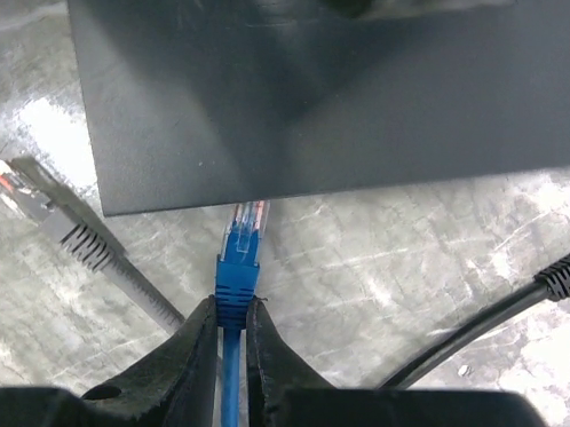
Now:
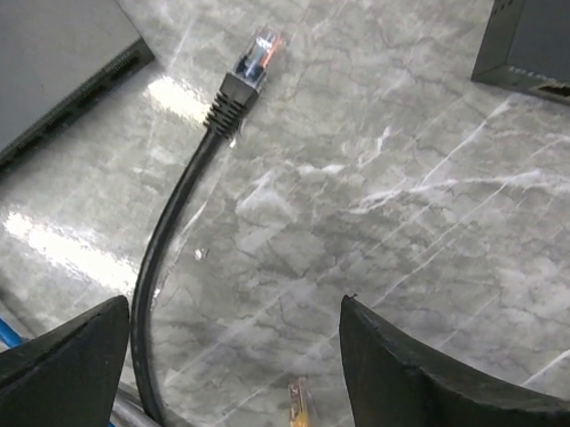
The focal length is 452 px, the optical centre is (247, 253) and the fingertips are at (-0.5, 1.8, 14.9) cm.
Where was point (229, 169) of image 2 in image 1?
[545, 311]
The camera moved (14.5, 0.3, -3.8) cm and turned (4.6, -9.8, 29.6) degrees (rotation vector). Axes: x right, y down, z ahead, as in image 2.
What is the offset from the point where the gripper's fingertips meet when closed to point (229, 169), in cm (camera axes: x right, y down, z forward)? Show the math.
Same point in image 1: (545, 311)
Lens distortion: small
With the camera's turn undone = (545, 311) rotated by (-4.6, 9.8, -29.6) degrees = (666, 158)
Parallax in x = 666 − 229 = 437 px
Pixels from centre = 666 − 247 = 419 px
Depth = (focal length × move right − pixels from centre × move ahead) / parallax = (452 × 14.5 − 419 × (-3.8)) / 437 = (6554 − (-1592.2)) / 437 = 8146.2 / 437 = 18.6 cm
Right of the camera = (x − centre x) × depth / focal length = (229 − 247) × 18.6 / 452 = -0.7 cm
Down from the camera = (y − centre y) × depth / focal length = (169 − 253) × 18.6 / 452 = -3.5 cm
Offset = (right, down, depth) − fingertips = (-0.7, -3.5, 18.6) − (-0.5, 1.8, 14.9) = (-0.2, -5.3, 3.7) cm
Would the fingertips close on that exact spot? no
